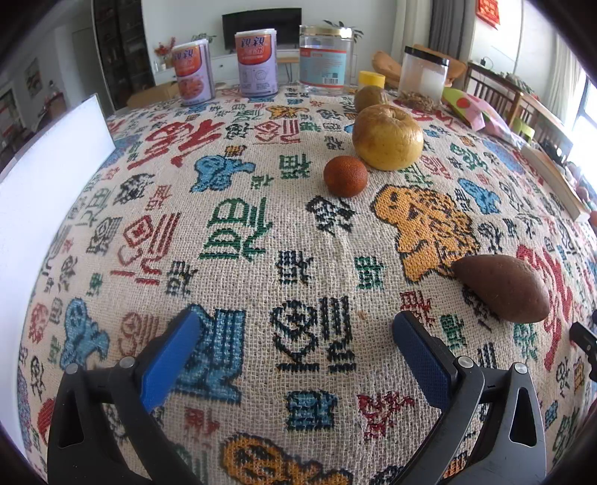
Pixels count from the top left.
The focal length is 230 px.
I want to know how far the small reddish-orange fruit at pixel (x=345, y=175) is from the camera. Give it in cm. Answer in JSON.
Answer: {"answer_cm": 14.9}
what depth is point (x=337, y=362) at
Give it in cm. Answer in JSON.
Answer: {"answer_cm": 10.0}
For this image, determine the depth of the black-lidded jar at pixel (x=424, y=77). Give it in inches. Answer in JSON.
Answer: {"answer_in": 10.7}
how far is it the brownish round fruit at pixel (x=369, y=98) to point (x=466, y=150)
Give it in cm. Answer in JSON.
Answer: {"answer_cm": 15.7}
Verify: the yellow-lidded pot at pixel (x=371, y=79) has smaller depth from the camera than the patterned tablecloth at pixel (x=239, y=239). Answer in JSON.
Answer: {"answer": false}
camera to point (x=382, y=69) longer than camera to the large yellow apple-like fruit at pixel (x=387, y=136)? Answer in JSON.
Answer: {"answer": true}
